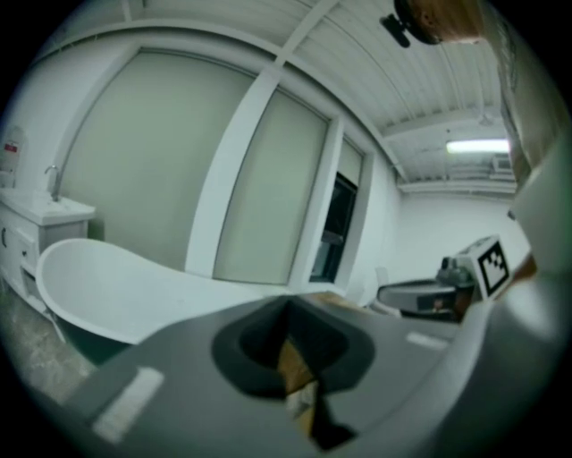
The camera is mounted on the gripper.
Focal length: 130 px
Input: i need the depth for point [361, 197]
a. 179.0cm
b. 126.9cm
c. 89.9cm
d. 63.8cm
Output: a.
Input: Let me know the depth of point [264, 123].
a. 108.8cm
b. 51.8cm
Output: a.
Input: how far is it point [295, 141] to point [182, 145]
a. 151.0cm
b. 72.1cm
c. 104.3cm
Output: c.
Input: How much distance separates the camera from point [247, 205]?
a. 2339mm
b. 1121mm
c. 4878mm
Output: b.
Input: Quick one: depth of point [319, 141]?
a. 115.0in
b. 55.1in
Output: b.
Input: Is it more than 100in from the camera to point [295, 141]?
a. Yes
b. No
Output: b.
